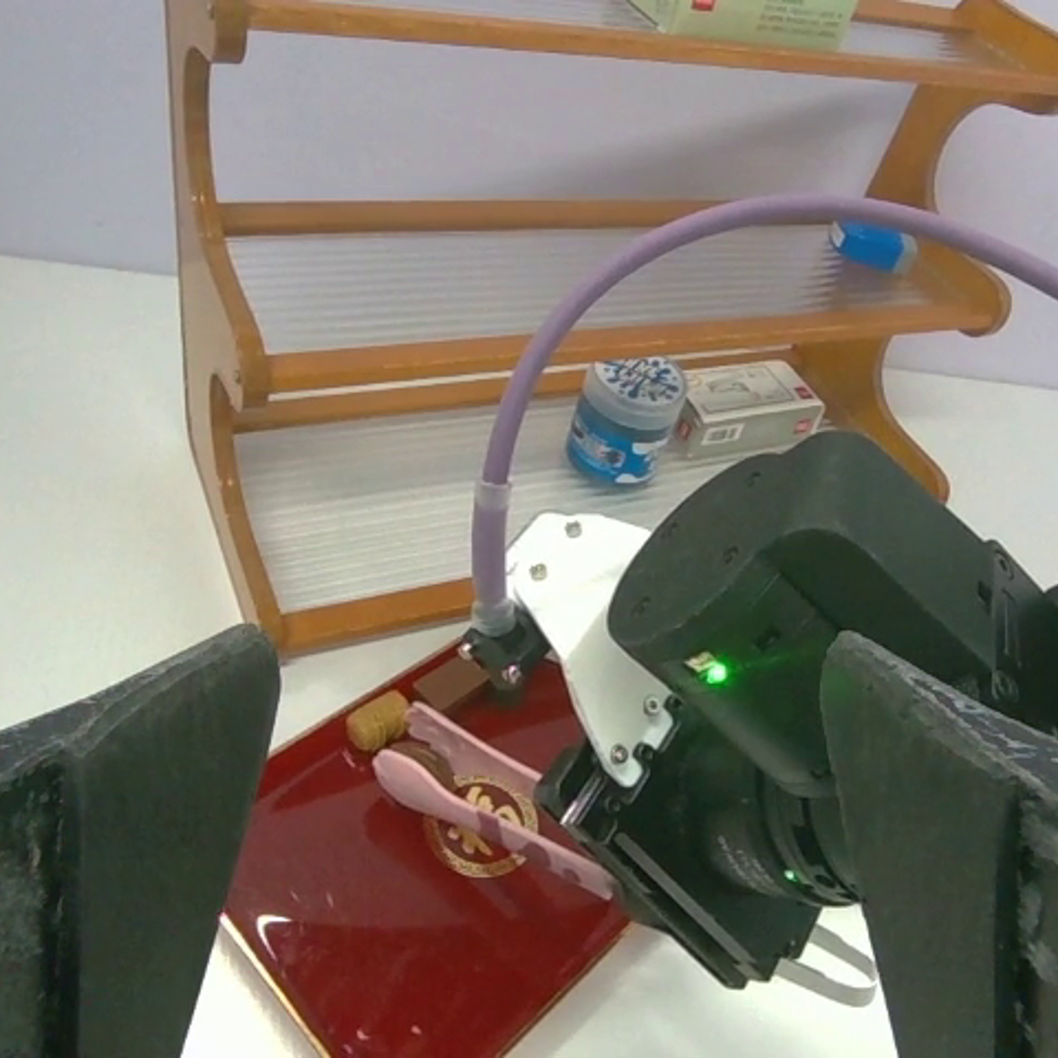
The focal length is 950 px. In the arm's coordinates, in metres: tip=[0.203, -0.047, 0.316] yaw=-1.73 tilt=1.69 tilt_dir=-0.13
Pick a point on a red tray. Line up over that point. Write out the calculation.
Red tray: pixel (419, 942)
Spot straight below the gripper: below the picture
Offset right in the picture ≈ 0.014 m
Offset up in the picture ≈ 0.078 m
Picture right, in the arm's axes = (cos(yaw), sin(yaw)) = (cos(-1.73), sin(-1.73)) = (-0.159, -0.987)
Picture up, in the arm's axes = (-sin(yaw), cos(yaw)) = (0.987, -0.159)
Move = offset right × picture right + offset up × picture up = 0.014 × (-0.159, -0.987) + 0.078 × (0.987, -0.159) = (0.075, -0.026) m
Goal = tip + move = (0.203, -0.047) + (0.075, -0.026) = (0.278, -0.073) m
Distance to move = √(0.075² + (-0.026)²) = 0.079 m
Already lined up (within 0.02 m)? 0.079 ≥ 0.02, so no
